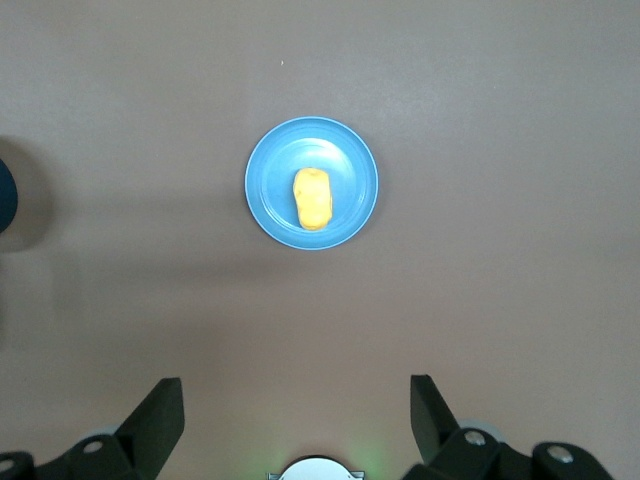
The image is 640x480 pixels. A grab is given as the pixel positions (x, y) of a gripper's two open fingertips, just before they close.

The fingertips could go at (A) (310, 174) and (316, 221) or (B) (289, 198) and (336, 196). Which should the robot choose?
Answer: B

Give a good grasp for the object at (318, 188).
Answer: [[289, 199], [337, 196]]

